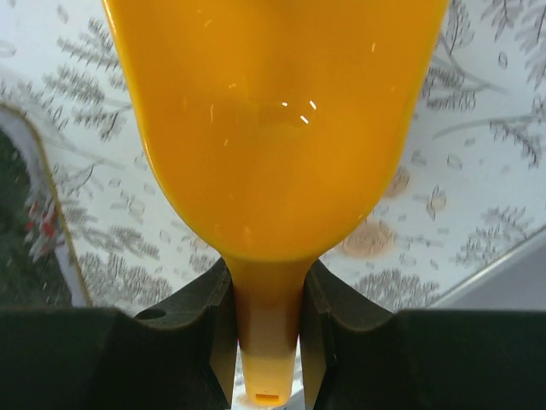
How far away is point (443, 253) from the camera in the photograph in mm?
190

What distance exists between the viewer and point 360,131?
79mm

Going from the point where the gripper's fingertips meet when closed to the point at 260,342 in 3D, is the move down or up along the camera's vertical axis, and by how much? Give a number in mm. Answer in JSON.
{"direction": "down", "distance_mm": 30}

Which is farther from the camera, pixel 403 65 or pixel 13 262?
pixel 13 262

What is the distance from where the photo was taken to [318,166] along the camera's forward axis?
0.08 metres

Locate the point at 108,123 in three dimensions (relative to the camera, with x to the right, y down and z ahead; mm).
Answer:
(-75, -39, 153)

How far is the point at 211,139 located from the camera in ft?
0.26

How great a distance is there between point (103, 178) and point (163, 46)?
12.5cm

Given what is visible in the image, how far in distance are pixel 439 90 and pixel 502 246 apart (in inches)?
4.08

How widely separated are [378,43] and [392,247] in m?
0.14

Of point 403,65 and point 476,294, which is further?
point 476,294

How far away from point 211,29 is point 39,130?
133 millimetres

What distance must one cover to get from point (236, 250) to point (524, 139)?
137 millimetres

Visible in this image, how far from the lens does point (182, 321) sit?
0.07 meters

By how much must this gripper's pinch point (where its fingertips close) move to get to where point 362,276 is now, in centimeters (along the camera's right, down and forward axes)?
(5.6, 2.2, 5.7)

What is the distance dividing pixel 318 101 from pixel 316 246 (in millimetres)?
39

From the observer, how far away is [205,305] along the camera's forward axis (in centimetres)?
8.1

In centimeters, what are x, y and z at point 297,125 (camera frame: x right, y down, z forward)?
(0.6, -1.9, 7.8)

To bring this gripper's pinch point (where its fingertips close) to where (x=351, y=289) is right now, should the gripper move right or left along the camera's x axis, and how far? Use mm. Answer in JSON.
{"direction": "right", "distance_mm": 23}

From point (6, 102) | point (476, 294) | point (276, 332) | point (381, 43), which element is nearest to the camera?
point (381, 43)

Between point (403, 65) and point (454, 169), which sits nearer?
point (403, 65)

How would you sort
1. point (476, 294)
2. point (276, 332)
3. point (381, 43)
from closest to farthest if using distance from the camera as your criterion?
point (381, 43) → point (276, 332) → point (476, 294)

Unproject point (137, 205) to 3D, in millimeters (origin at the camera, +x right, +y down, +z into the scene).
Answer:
(-74, -2, 182)

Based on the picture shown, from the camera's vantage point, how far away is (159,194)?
17.7 centimetres

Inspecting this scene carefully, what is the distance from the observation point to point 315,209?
0.289ft

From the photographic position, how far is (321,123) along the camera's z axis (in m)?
0.08

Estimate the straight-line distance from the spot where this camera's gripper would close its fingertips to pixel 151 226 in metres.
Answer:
0.08
